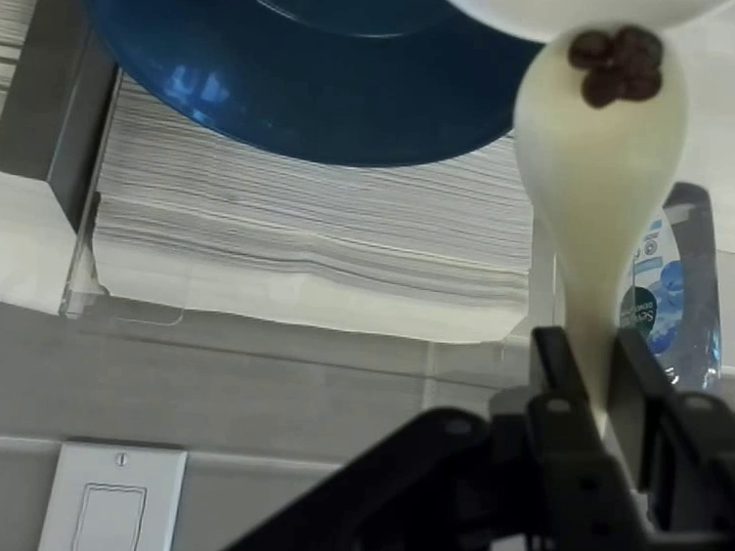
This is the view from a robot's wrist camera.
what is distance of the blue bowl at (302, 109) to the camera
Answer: 35.4 cm.
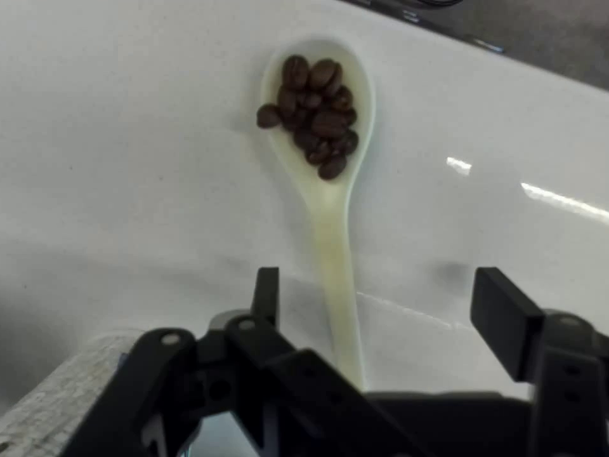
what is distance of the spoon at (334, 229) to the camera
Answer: 16.6 cm.
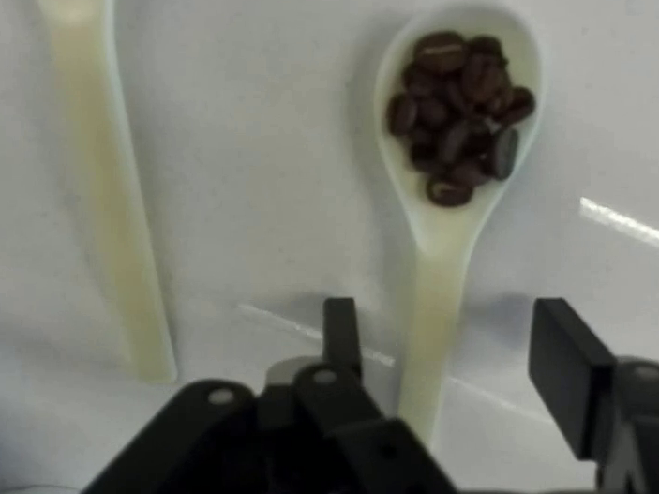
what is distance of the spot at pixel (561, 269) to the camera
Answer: 17.3 cm.
